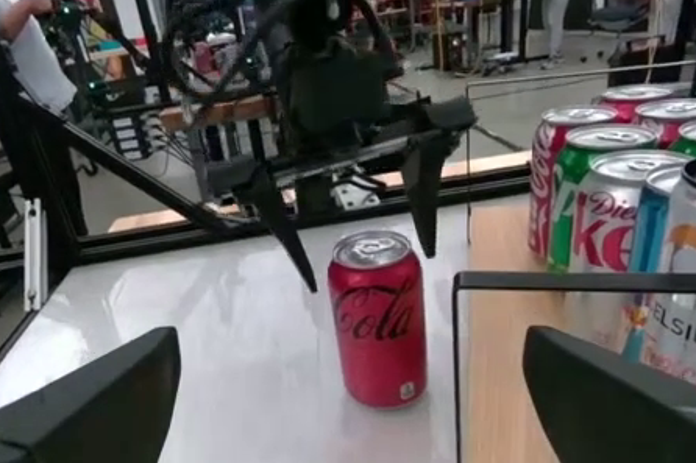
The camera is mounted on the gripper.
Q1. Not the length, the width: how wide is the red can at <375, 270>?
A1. 6.1 cm

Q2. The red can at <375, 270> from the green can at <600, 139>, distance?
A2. 18.0 cm

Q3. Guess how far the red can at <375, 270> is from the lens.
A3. 32.7 cm

